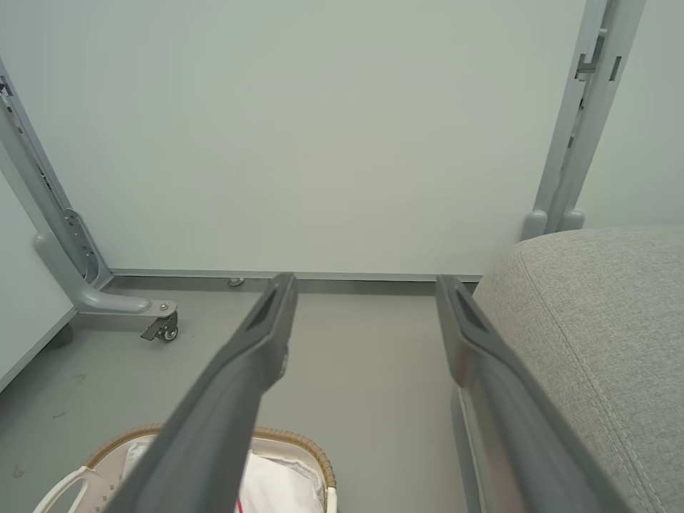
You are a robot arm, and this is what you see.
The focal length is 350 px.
The photo places pixel x=149, y=201 at a depth of 73.3 centimeters.
Relative to pixel x=284, y=247, pixel x=239, y=279 is further back by 13.2 centimeters.
Seen from the camera, pixel x=329, y=131 lies at a depth of 61.6 centimeters.
